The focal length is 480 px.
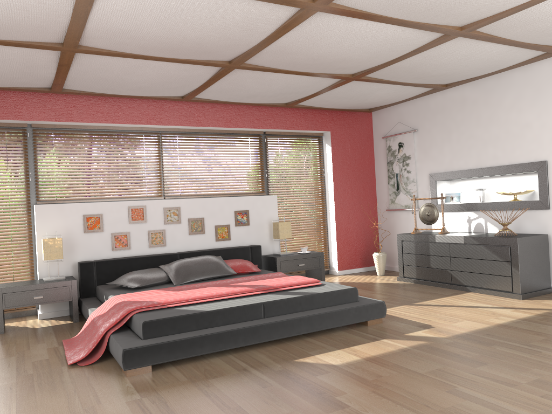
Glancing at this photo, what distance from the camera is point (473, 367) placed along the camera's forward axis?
9.53 ft

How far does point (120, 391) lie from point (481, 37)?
3.82 metres

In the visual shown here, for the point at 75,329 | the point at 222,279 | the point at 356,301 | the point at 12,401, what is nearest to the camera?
the point at 12,401

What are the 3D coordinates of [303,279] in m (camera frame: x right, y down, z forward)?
(0.26, 0.67, 4.40)

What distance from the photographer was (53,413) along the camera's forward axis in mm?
2552

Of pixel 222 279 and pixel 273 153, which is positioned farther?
pixel 273 153

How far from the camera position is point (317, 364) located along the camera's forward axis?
3.11m

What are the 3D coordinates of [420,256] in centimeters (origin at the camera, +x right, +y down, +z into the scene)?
(177, 61, 585)

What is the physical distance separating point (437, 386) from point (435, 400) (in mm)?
189

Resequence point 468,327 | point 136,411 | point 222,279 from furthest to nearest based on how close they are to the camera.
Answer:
point 222,279 > point 468,327 > point 136,411

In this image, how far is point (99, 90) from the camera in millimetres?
4986

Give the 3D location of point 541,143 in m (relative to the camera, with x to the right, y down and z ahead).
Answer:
(2.79, -0.67, 5.03)

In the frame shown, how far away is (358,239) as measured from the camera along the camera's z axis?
716cm

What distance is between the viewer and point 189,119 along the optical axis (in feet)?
19.5

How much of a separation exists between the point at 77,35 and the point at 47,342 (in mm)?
2512

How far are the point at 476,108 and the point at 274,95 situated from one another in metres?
2.42

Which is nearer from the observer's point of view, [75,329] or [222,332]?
[222,332]

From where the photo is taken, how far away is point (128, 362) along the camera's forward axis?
3.04 meters

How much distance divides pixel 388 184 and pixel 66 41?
191 inches

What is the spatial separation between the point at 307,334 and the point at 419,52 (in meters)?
2.67

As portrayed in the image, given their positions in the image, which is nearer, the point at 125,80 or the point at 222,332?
the point at 222,332

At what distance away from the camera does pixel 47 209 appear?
5059 mm

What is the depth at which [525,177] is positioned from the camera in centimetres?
547
